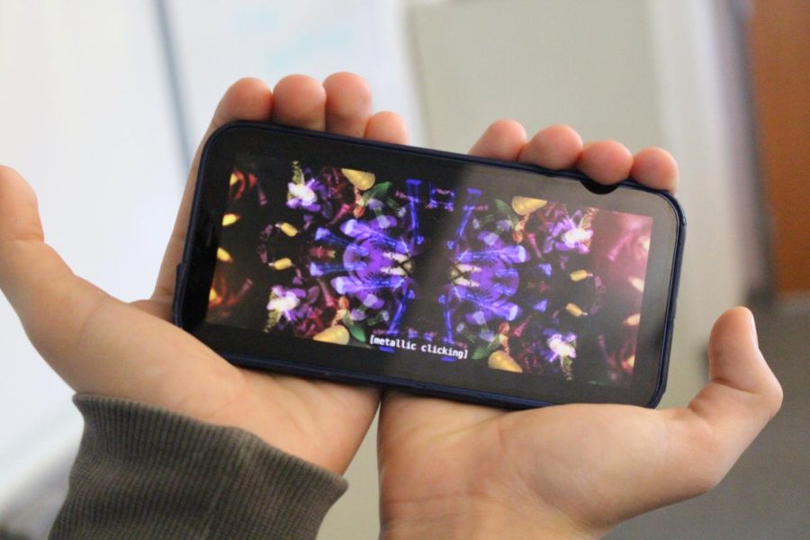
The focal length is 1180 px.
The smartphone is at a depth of 35.5 centimeters.
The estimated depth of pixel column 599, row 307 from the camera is 35.6 centimeters.
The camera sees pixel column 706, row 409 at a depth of 33.7 centimeters.
